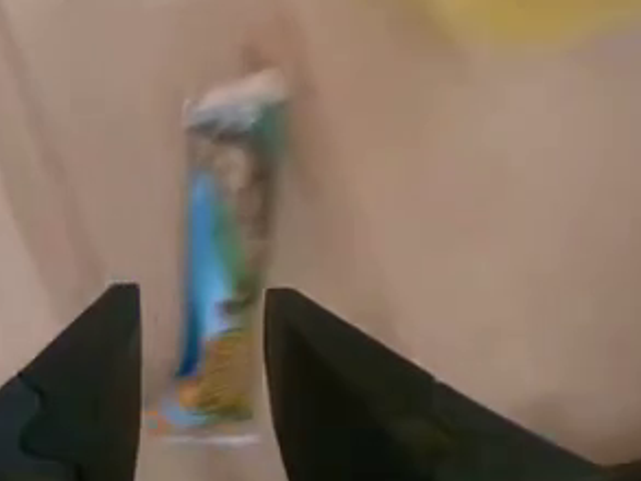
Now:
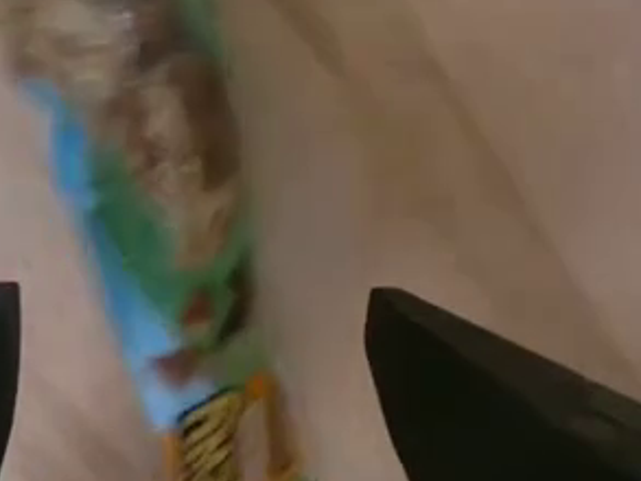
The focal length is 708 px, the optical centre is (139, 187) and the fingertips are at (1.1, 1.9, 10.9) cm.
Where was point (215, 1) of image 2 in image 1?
[274, 163]
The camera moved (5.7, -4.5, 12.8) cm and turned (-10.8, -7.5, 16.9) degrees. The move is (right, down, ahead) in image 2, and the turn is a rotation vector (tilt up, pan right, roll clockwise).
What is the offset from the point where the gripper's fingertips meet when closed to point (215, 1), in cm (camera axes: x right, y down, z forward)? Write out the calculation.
Match in image 1: (274, 163)
Lens distortion: small
With the camera's turn undone = (274, 163) rotated by (10.8, 7.5, -16.9) degrees = (343, -30)
Parallax in x = 343 - 215 = 128 px
Pixels from centre = 343 - 139 = 204 px
Depth = (focal length * move right - pixels from centre * move ahead) / parallax = (708 * 5.7 - 204 * 12.8) / 128 = (4035.6 - 2611.2) / 128 = 1424.4 / 128 = 11.1 cm
Right of the camera = (x - centre x) * depth / focal length = (215 - 139) * 11.1 / 708 = 1.2 cm
Down from the camera = (y - centre y) * depth / focal length = (1 - 187) * 11.1 / 708 = -2.9 cm
From the fingertips = (right, down, depth) - fingertips = (1.2, -2.9, 11.1) - (1.1, 1.9, 10.9) = (0.1, -4.8, 0.2) cm
Between the fingers? no
